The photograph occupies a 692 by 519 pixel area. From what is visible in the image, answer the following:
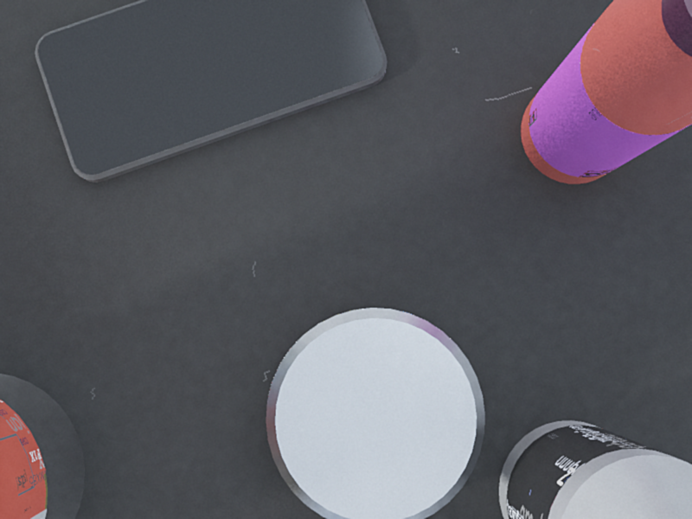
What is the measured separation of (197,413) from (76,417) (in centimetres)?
5.2

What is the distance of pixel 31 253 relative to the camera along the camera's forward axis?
1.069ft

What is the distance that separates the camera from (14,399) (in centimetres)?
29.0

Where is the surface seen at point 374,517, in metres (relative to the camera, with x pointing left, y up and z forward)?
(-0.011, -0.098, 0.282)

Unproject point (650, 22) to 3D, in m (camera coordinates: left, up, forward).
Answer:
(-0.086, 0.067, 0.211)

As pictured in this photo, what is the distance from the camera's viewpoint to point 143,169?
1.080 ft

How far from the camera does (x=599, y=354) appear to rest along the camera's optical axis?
322 millimetres

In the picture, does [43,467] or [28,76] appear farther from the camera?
[28,76]

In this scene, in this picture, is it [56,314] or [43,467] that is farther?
[56,314]

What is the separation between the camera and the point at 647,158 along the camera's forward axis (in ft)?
1.082

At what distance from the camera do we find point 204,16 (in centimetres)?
32.7

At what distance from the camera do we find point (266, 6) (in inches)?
12.89

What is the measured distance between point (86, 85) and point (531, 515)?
0.825 feet

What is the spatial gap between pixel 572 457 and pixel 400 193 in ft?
0.433

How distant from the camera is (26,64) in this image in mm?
334

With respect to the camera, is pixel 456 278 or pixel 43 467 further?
pixel 456 278

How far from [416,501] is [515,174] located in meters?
0.146
